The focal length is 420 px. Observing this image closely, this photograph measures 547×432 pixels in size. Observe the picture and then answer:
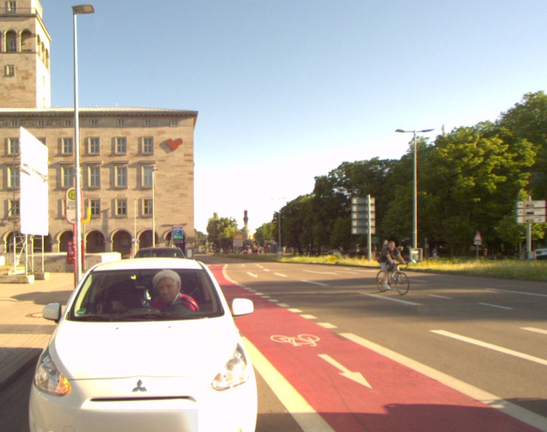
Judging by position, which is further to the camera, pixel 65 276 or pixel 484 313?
pixel 65 276

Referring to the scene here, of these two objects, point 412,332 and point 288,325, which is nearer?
point 412,332

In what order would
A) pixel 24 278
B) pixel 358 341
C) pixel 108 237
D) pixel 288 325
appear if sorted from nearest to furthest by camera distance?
pixel 358 341 → pixel 288 325 → pixel 24 278 → pixel 108 237

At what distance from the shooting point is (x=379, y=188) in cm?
8148

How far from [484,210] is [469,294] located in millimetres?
47454

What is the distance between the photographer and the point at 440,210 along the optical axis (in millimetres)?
66944

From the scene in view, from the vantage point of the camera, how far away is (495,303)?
12.5m

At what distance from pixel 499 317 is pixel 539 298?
3.94 metres

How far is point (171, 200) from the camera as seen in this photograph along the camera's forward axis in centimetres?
5470

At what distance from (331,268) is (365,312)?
784 inches

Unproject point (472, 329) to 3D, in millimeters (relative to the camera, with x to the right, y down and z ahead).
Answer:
(3656, 2224, 9026)

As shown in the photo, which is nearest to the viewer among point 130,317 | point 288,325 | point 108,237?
point 130,317

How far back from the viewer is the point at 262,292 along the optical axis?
50.6 feet

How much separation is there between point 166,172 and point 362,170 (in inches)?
1624

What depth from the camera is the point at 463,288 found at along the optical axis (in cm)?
1608

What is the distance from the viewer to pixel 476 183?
185ft

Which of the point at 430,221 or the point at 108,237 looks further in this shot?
the point at 430,221

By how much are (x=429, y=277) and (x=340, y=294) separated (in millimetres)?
8256

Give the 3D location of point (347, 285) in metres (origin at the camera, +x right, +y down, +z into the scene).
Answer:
(2.74, 2.84, 17.84)

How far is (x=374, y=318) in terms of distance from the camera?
394 inches

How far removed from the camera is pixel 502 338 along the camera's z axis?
817 cm

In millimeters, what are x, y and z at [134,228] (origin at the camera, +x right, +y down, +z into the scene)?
(-18816, 1481, 53129)

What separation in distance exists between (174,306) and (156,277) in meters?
0.43
